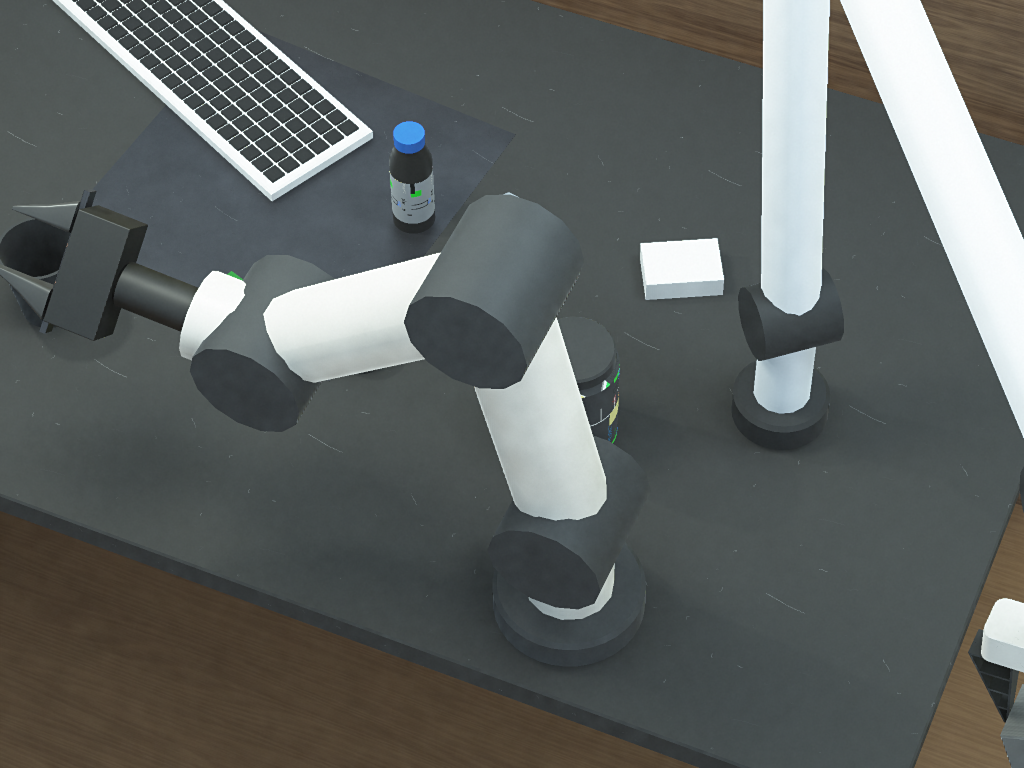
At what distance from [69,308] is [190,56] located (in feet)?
1.846

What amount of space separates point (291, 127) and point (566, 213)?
11.67 inches

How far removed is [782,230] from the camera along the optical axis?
2.255 m

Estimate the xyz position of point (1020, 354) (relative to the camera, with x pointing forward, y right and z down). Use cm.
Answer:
(180.6, 34.7, -2.0)

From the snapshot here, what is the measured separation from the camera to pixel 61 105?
8.935 feet

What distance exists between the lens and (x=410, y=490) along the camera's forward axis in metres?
2.422

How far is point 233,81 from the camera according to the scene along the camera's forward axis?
8.929 ft

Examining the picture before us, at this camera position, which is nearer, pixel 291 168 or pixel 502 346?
pixel 502 346

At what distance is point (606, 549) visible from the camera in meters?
2.195

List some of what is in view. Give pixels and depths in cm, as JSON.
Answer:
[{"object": "keyboard", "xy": [227, 85], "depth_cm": 271.4}]

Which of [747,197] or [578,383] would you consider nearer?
[578,383]

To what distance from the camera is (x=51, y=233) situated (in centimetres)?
252.5

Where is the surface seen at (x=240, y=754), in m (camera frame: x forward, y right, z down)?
(3.010, -0.309, 0.422)

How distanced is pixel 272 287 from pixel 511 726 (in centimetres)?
96.2

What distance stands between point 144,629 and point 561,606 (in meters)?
0.998

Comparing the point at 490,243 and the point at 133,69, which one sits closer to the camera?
the point at 490,243

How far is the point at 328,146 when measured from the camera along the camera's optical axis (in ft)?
8.730

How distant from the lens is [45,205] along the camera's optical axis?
2261mm
